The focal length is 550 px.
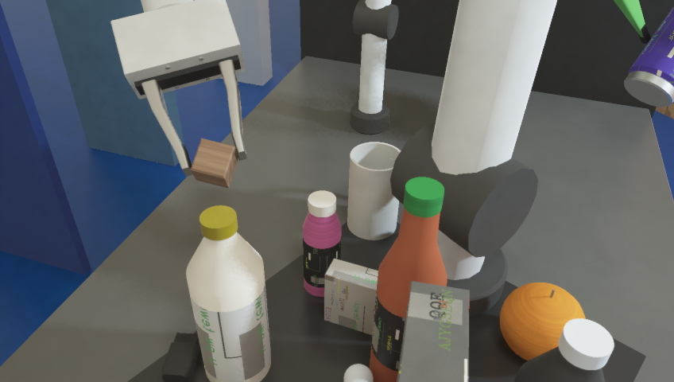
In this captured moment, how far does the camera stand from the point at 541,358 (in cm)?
37.5

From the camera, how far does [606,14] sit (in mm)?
974

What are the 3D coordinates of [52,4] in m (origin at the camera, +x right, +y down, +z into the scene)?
(-1.111, -0.726, 2.128)

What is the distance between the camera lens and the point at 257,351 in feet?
1.694

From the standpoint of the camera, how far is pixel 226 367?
513 mm

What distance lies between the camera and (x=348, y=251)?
2.300 ft

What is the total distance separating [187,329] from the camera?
59.8cm

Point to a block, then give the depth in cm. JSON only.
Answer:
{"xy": [214, 163], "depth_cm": 52.1}

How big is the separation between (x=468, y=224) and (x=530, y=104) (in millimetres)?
609

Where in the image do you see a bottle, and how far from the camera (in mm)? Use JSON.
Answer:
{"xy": [229, 301], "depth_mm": 461}

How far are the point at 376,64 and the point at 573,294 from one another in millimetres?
453

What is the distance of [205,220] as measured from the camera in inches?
17.47

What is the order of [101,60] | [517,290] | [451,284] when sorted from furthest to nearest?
[101,60]
[451,284]
[517,290]

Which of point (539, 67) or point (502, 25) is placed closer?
point (502, 25)

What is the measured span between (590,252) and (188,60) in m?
0.548

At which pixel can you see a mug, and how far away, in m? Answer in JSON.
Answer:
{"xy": [372, 191], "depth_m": 0.672}

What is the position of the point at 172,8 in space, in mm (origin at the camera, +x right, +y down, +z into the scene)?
(-168, -186, 557)

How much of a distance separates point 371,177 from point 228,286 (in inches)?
10.30

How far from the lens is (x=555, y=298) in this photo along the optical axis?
0.540 meters

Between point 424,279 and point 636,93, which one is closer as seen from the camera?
point 424,279
